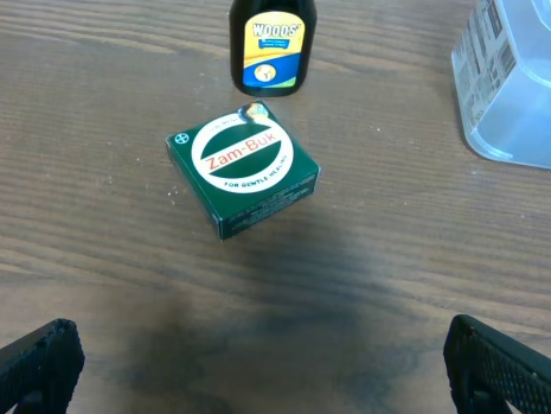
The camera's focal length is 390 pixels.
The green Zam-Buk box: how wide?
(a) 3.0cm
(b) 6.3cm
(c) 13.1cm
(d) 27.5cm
b
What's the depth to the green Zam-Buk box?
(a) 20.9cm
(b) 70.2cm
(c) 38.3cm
a
